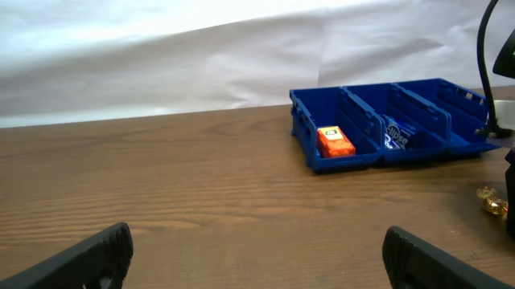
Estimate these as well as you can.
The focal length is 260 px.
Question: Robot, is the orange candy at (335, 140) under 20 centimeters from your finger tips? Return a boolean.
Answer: false

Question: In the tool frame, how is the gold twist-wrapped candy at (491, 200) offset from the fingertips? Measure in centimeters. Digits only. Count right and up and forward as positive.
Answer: (28.0, -12.8, 20.1)

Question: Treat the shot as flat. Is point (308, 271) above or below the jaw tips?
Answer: below

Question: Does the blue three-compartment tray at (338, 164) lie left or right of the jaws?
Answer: right

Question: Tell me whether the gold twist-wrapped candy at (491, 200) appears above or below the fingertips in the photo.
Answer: above

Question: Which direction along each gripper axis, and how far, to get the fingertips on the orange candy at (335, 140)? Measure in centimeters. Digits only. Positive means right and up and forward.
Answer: (10.7, -9.5, 29.0)

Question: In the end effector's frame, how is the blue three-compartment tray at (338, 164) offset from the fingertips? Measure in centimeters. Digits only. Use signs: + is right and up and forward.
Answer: (10.8, -11.9, 26.1)

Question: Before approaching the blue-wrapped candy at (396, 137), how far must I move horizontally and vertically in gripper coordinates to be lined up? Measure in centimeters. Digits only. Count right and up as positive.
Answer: (21.0, -10.1)

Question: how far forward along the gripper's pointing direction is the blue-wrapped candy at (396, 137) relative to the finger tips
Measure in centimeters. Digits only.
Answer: 32.1

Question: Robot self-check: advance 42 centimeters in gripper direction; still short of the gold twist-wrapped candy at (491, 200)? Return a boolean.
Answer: false

